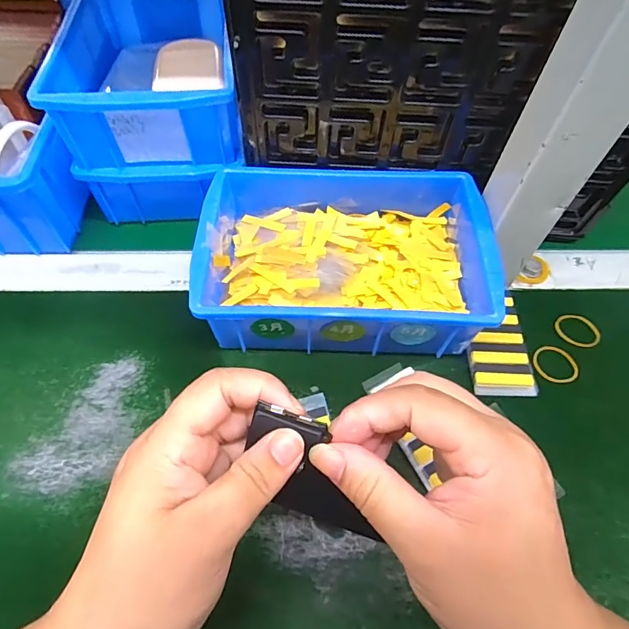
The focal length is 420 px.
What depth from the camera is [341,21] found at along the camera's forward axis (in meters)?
0.24

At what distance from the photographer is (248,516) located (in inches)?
6.23

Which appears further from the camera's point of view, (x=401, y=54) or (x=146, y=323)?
(x=146, y=323)

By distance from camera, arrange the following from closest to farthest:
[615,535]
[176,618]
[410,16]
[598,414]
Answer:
[176,618] < [410,16] < [615,535] < [598,414]

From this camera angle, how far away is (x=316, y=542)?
24.8cm

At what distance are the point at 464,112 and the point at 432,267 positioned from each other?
0.11 meters

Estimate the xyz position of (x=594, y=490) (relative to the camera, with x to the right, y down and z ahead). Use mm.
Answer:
(173, 109, 262)

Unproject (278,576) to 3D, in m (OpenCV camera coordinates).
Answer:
(-0.020, 0.146, 0.237)

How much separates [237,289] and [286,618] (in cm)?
20.3

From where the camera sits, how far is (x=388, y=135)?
0.992 ft

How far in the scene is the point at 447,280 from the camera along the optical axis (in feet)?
1.02

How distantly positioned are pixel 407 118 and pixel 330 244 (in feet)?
0.34

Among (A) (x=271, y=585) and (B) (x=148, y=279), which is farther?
(B) (x=148, y=279)

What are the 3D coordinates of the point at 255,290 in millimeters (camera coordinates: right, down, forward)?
(-42, -17, 302)

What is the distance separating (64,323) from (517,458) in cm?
31.1

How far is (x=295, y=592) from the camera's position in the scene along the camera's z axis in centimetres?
23.4

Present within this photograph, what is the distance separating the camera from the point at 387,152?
1.033 ft

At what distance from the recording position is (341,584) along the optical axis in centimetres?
23.6

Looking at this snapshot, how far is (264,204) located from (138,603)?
0.28m

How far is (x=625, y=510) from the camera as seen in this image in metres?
0.26

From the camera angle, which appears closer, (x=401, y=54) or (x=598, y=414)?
(x=401, y=54)

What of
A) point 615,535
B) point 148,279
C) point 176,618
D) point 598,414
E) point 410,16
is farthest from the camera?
point 148,279

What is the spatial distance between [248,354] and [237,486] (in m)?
0.16
